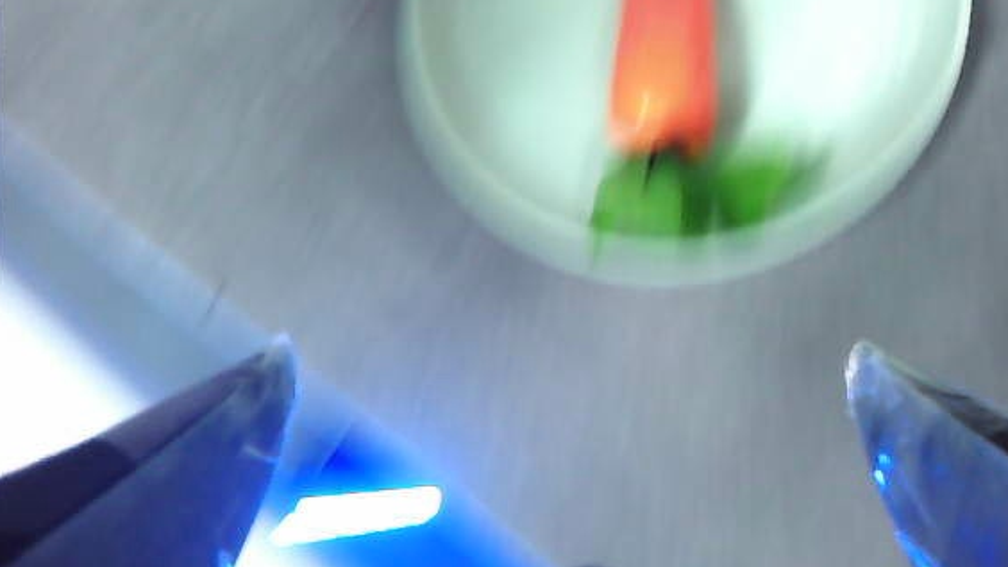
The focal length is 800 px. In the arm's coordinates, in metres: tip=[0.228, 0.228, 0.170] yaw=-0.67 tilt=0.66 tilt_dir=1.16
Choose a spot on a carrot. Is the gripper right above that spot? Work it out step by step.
Carrot: at (662, 106)
Where the gripper would land: (661, 399)
Error right in the picture: about 0.006 m
Error up in the picture: about 0.092 m
Picture right, in the arm's axes = (cos(yaw), sin(yaw)) = (cos(-0.67), sin(-0.67)) = (0.784, -0.621)
Picture up, in the arm's axes = (-sin(yaw), cos(yaw)) = (0.621, 0.784)
Move = error right * picture right + error up * picture up = 0.006 * (0.784, -0.621) + 0.092 * (0.621, 0.784) = (0.062, 0.068) m
New position = tip + move = (0.228, 0.228) + (0.062, 0.068) = (0.290, 0.296) m
Distance to move = sqrt(0.062^2 + 0.068^2) = 0.092 m
Lined up (within 0.02 m)? 0.092 >= 0.02, so no
